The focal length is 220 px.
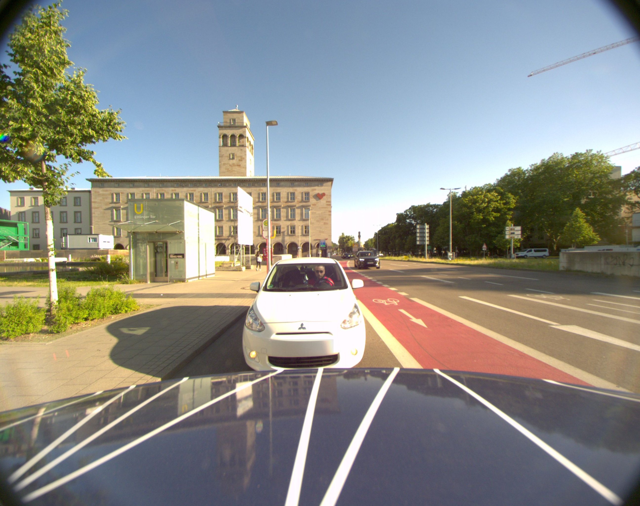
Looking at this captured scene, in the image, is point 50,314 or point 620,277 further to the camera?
point 620,277

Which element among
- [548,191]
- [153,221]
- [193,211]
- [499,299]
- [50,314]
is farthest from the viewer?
[548,191]

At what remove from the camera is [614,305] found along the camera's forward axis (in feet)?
20.3

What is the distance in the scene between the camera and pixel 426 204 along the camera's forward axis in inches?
2883

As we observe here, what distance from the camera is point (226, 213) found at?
55564 millimetres

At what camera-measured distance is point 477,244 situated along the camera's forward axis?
5211 centimetres

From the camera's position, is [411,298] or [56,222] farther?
[56,222]

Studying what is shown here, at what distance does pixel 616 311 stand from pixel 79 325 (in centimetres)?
1238

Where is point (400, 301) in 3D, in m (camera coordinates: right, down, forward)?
(2.65, 1.52, 7.51)

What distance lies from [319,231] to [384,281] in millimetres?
44608

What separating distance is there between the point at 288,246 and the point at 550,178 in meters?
65.7

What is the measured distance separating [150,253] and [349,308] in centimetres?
1248

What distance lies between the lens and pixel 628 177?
5068cm

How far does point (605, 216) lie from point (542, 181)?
13955mm

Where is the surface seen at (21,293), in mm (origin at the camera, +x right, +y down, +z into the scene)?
(-11852, 1487, 8873)

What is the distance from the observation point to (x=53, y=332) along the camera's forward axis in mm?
4199

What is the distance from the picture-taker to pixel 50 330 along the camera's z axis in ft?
14.0

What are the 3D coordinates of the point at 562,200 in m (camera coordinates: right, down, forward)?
(53.99, -12.23, 50.27)

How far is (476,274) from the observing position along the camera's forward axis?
549 inches

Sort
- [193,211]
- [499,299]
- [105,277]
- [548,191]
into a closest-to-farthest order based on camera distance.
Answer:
[499,299] < [193,211] < [105,277] < [548,191]

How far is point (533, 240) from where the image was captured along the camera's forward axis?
7420 cm

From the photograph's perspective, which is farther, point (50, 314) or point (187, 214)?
point (187, 214)

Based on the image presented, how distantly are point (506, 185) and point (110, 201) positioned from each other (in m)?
104
